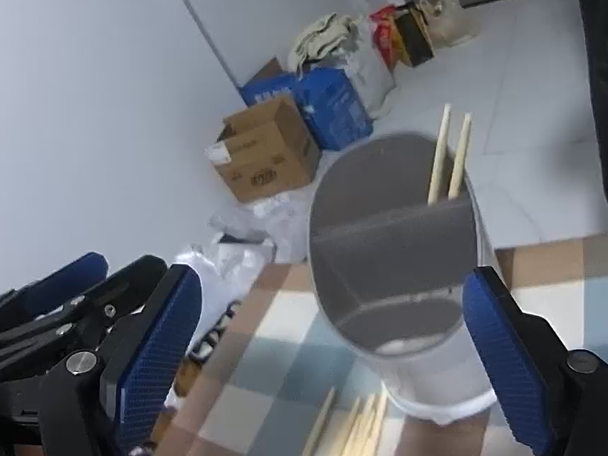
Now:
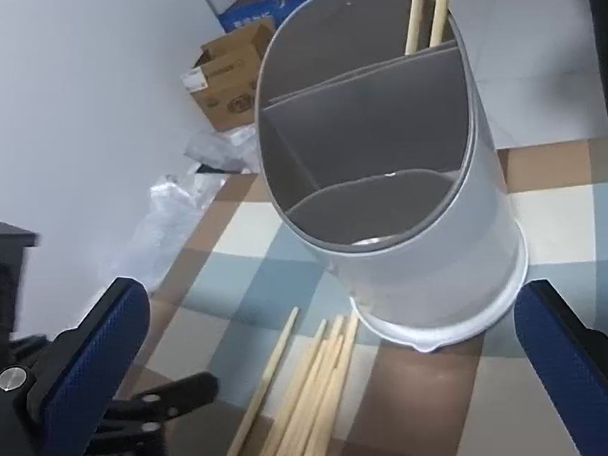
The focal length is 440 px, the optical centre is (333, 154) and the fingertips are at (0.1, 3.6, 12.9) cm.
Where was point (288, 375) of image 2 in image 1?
[329, 442]
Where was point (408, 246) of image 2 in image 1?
[430, 353]
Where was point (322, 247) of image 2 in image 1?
[365, 354]
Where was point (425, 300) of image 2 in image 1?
[443, 386]
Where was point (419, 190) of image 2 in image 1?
[440, 314]
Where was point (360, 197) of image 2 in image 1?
[394, 315]
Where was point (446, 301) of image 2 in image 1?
[459, 386]
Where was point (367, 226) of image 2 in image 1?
[399, 336]
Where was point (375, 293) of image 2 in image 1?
[401, 379]
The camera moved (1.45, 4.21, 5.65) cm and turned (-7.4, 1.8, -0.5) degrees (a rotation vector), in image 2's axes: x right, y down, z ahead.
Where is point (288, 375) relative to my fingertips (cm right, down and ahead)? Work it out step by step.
In image 1: (329, 442)
Lens distortion: too large to triangulate
Depth by eye ≈ 25.7 cm
Right of the camera ≈ -2.9 cm
Down from the camera ≈ 14.2 cm
Offset = (right, down, depth) - fingertips = (-2.9, 14.2, 25.7) - (0.1, 3.6, 12.9) = (-3.0, 10.6, 12.8) cm
Between the fingers? no
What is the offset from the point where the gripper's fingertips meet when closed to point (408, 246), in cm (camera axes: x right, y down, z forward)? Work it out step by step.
In image 1: (430, 353)
Lens distortion: too large to triangulate
Depth by eye ≈ 17.3 cm
Right of the camera = (x - centre x) * depth / focal length = (408 - 333) * 17.3 / 440 = 2.9 cm
Down from the camera = (y - centre y) * depth / focal length = (246 - 154) * 17.3 / 440 = 3.6 cm
Offset = (right, down, depth) - fingertips = (2.9, 3.6, 17.3) - (0.1, 3.6, 12.9) = (2.8, 0.0, 4.4) cm
Between the fingers? no
